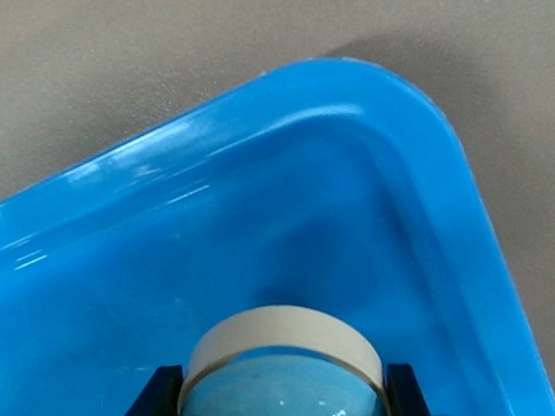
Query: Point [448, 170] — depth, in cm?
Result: 12.1 cm
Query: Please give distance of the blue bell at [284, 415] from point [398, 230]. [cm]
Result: 7.1 cm
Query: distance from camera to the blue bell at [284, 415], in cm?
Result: 11.2 cm
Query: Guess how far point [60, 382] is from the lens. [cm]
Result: 21.2 cm
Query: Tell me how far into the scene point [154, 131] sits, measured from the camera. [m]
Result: 0.136 m
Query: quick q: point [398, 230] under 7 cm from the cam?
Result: no
